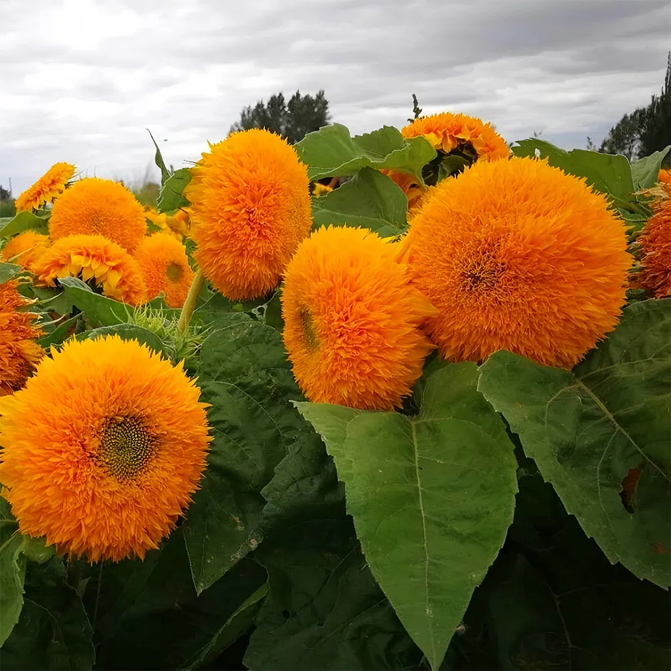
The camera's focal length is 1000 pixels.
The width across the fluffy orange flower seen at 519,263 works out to 5 in.
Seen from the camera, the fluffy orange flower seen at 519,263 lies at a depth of 22 in.
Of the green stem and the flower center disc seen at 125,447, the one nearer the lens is the flower center disc.
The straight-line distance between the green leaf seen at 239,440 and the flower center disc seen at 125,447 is 4 in.
